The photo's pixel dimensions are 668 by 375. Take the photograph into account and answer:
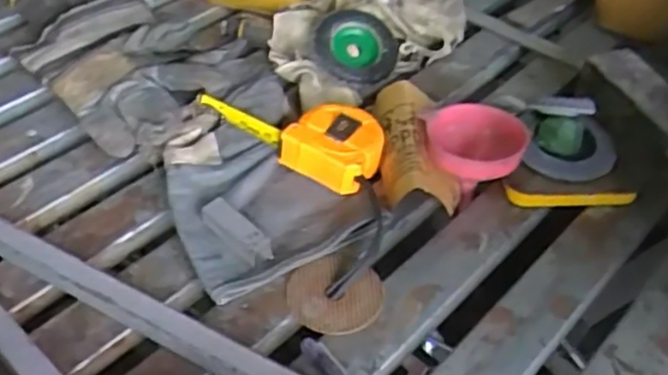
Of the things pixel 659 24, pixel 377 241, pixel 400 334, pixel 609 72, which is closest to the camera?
pixel 400 334

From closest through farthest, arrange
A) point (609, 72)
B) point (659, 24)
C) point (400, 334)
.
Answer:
point (400, 334)
point (609, 72)
point (659, 24)

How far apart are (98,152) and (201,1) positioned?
10.82 inches

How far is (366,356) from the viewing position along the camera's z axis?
0.487m

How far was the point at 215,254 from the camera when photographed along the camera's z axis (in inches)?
21.21

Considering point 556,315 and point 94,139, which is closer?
point 556,315

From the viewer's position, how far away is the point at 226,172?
0.605 metres

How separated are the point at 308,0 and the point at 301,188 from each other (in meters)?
0.284

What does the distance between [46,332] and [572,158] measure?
457 millimetres

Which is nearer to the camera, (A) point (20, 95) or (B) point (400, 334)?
(B) point (400, 334)

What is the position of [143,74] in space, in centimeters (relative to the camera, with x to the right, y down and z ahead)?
(-17.7, -10.6, 64.3)

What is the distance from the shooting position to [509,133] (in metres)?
0.600

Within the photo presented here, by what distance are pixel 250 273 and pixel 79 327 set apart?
128 mm

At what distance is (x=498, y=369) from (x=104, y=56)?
476 mm

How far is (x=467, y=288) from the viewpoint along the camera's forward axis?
1.780 feet

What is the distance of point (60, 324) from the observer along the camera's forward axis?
0.502 meters

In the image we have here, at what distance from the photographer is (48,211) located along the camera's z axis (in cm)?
58.8

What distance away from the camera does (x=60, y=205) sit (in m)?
0.597

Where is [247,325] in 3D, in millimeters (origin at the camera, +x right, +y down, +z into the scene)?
(-63, 101, 505)

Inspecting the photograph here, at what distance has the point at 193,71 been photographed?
24.55 inches

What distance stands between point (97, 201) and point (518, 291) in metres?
0.365

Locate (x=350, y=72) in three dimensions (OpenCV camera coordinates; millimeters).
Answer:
(17, -116, 699)
